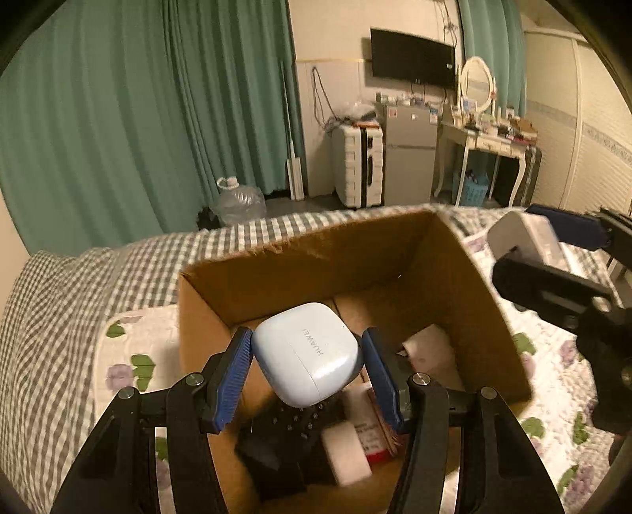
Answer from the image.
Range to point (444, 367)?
Somewhere near 7.3 in.
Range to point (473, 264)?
Somewhere near 6.4 in.
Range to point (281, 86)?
Somewhere near 59.1 in.
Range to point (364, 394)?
Somewhere near 7.0 in.
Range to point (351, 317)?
Somewhere near 9.8 in.
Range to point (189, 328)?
Somewhere near 5.5 in.
